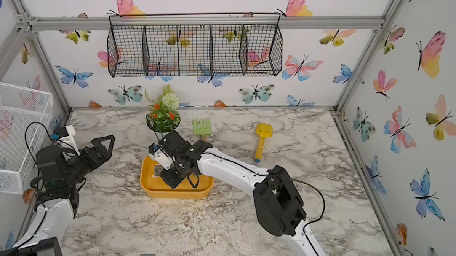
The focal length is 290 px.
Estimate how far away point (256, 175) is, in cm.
61.8
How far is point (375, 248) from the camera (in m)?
0.862
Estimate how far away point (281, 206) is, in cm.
59.7
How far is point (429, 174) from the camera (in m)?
0.807
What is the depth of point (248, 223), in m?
0.914
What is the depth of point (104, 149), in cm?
76.4
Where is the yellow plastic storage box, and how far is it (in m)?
(154, 186), 0.996 m
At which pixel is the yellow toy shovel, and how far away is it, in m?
(264, 131), 1.125 m
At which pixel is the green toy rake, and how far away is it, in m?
(203, 128), 1.171 m
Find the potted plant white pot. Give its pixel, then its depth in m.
(163, 115), 0.983 m
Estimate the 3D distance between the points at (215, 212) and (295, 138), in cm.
46.0
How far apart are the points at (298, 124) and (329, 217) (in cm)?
40.3
